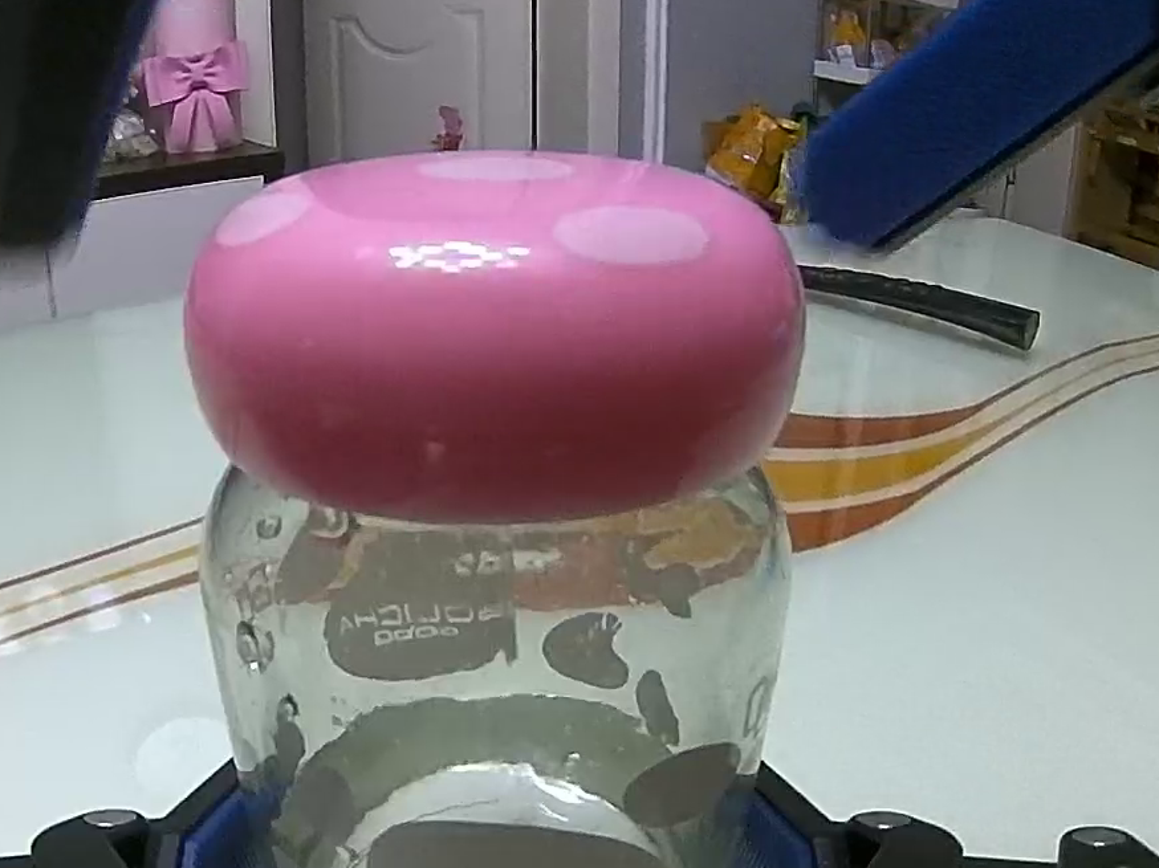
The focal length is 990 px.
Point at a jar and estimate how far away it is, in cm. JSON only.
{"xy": [492, 395], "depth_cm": 7.4}
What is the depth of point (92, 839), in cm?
9.1
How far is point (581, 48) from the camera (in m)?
2.189
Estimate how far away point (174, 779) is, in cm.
21.3
